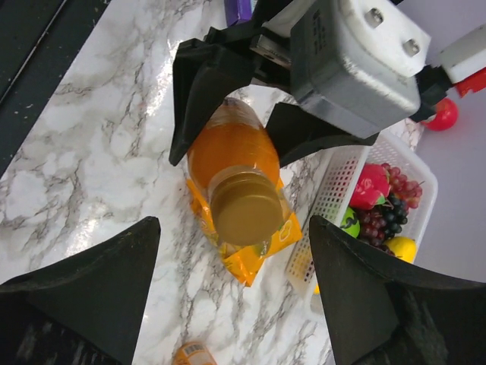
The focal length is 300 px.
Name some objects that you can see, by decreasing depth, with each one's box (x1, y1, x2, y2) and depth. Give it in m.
red grape bunch: [381, 163, 423, 211], 0.603 m
yellow lemon: [385, 236, 417, 263], 0.577 m
white plastic basket: [286, 132, 437, 322], 0.536 m
orange snack bag: [187, 179, 302, 287], 0.452 m

